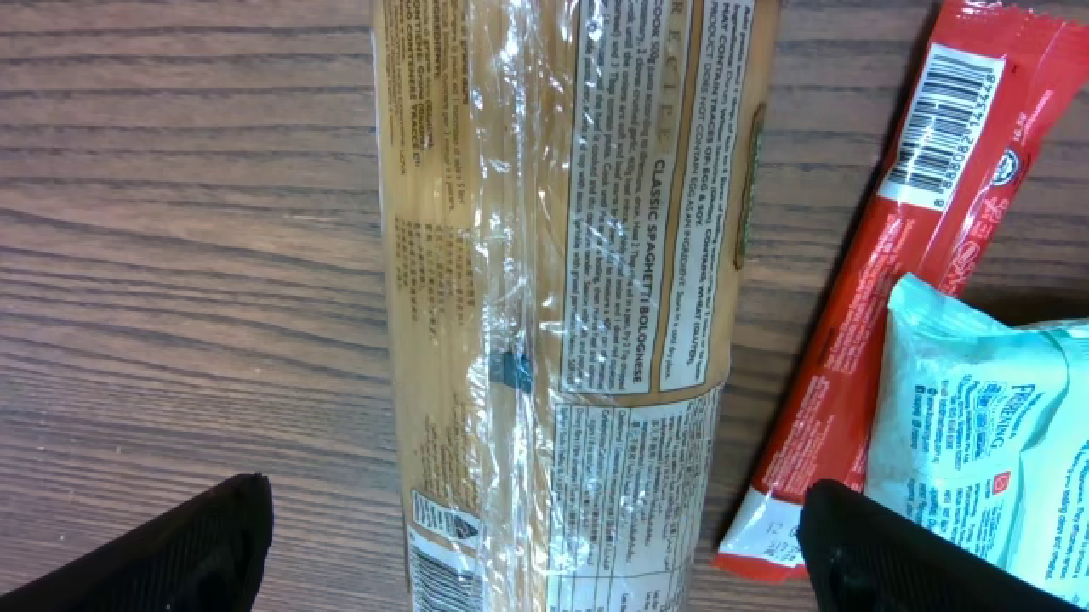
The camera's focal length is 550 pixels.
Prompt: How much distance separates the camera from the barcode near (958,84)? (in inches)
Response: around 4.5 in

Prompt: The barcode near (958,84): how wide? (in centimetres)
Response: around 1.5 cm

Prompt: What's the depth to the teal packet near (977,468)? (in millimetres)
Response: around 123 mm

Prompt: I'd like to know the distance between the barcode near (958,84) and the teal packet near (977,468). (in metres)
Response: around 0.084 m

